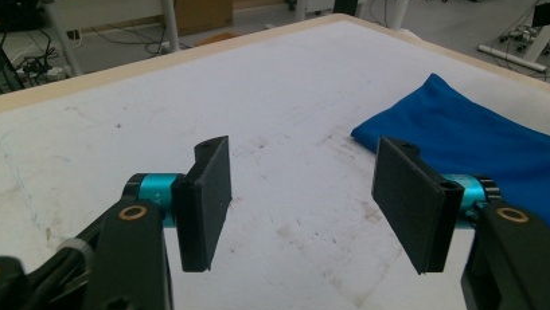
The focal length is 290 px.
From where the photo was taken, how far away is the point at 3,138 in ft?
0.908

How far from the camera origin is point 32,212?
21.9 centimetres

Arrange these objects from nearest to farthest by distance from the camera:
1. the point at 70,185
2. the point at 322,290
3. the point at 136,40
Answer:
the point at 322,290
the point at 70,185
the point at 136,40

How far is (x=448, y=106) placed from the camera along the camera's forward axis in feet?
1.209

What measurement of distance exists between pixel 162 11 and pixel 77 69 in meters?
0.571

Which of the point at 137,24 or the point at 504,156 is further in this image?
the point at 137,24

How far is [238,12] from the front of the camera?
8.628 feet

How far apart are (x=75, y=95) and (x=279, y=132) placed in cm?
24.2

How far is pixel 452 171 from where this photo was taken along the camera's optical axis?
283mm

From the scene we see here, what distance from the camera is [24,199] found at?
228 millimetres

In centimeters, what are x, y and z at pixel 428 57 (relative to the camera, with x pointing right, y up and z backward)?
(27.0, 17.3, -50.9)

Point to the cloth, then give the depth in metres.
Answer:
(476, 136), 0.329 metres

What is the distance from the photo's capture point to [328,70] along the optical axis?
1.431 ft

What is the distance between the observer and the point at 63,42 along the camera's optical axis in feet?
4.659

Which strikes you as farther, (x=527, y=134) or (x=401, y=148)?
(x=527, y=134)

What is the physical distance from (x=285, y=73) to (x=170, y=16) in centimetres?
160.2

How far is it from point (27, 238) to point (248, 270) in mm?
156

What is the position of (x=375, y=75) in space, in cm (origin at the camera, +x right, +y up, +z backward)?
(15.1, 11.9, -43.5)
